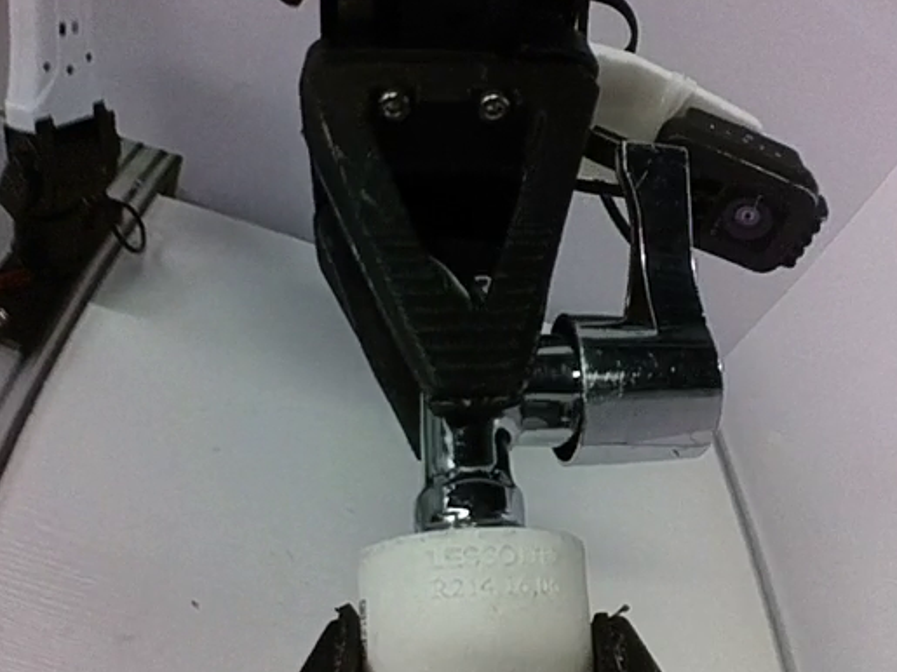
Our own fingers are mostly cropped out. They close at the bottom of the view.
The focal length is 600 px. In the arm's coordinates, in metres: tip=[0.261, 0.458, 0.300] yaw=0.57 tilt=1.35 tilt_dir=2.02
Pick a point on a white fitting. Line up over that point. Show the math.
White fitting: at (478, 638)
Spot straight below the gripper: (488, 647)
Error right in the picture ≈ -0.012 m
Error up in the picture ≈ -0.007 m
Picture right, in the arm's axes = (cos(yaw), sin(yaw)) = (cos(0.57), sin(0.57)) = (0.842, 0.540)
Picture up, in the arm's axes = (-sin(yaw), cos(yaw)) = (-0.540, 0.842)
Move = error right × picture right + error up × picture up = -0.012 × (0.842, 0.540) + (-0.007) × (-0.540, 0.842) = (-0.006, -0.012) m
Goal = tip + move = (0.261, 0.458) + (-0.006, -0.012) = (0.255, 0.446) m
Distance to move = √((-0.006)² + (-0.012)²) = 0.013 m
Lined up before moving (within 0.02 m)? 0.013 < 0.02, so yes
